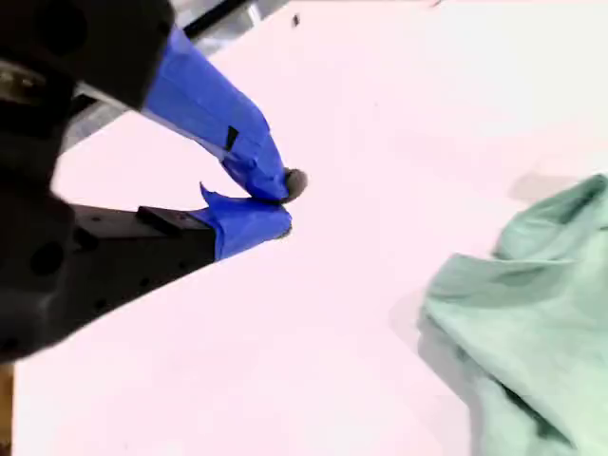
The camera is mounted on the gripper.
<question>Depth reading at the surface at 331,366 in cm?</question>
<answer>About 25.4 centimeters from the camera.</answer>
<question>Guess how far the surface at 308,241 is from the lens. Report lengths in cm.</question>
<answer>Maybe 33.7 centimeters.</answer>
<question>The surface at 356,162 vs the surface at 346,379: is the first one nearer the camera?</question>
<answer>no</answer>
